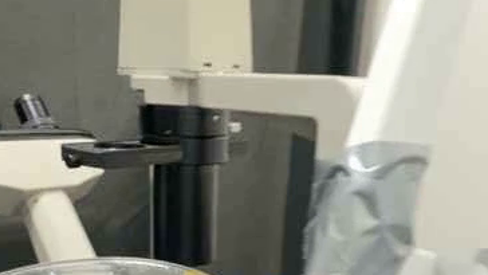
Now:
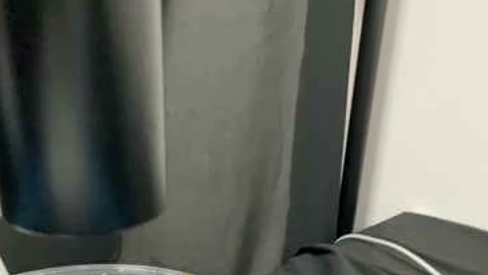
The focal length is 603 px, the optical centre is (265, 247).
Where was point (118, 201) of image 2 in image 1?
[198, 251]
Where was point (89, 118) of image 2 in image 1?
[191, 222]
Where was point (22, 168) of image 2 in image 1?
[166, 239]
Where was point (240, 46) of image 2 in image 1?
[243, 173]
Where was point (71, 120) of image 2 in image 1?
[186, 223]
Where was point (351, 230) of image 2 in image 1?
out of view
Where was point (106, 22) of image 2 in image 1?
[199, 192]
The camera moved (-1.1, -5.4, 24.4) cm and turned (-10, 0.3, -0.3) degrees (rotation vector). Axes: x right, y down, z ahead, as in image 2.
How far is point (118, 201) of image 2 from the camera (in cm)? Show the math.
Same point in image 1: (198, 251)
Lens distortion: small
Without the rotation = (198, 251) rotated by (10, -0.3, 0.3) degrees = (194, 144)
Parallax in x = 194 − 118 = 76 px
Pixels from centre = 194 − 265 = -71 px
Depth = (focal length × move right − pixels from centre × move ahead) ÷ parallax = (603 × (-1.1) − (-71) × 24.4) ÷ 76 = (-663.3 − (-1732.4)) ÷ 76 = 1069.1 ÷ 76 = 14.1 cm
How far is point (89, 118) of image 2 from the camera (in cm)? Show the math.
Same point in image 1: (191, 222)
Lens distortion: small
Without the rotation = (191, 222) rotated by (10, -0.3, 0.3) degrees = (186, 114)
Parallax in x = 186 − 89 = 97 px
Pixels from centre = 186 − 265 = -79 px
Depth = (focal length × move right − pixels from centre × move ahead) ÷ parallax = (603 × (-1.1) − (-79) × 24.4) ÷ 97 = (-663.3 − (-1927.6)) ÷ 97 = 1264.3 ÷ 97 = 13.0 cm
